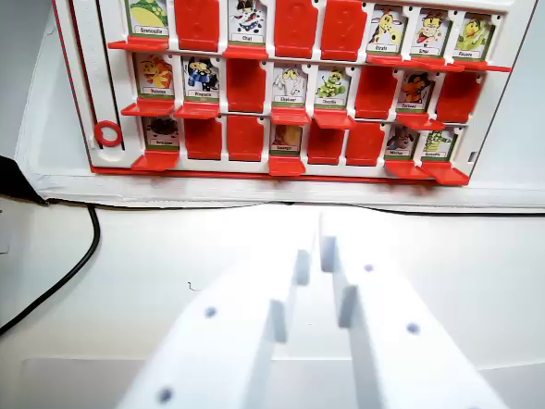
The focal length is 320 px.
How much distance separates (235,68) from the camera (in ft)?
0.72

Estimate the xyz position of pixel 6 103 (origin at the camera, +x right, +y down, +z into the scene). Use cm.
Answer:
(-21.4, -8.2, 25.9)

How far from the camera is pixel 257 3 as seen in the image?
20.2 centimetres

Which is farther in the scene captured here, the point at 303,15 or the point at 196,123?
the point at 196,123

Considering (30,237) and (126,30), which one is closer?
(126,30)

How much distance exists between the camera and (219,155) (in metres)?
0.25

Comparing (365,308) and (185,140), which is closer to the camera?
(365,308)

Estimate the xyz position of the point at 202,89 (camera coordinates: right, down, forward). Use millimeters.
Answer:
(-51, -84, 231)

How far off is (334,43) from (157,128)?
142mm

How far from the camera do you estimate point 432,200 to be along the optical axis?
0.28m

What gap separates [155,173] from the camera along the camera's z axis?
26.3 cm

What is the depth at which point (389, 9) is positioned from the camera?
0.21 m

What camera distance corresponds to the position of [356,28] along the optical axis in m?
0.20

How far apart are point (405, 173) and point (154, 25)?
0.685 feet

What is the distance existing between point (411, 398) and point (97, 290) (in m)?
0.24

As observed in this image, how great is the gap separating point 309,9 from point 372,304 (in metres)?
0.20

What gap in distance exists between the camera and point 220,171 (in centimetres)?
26.0
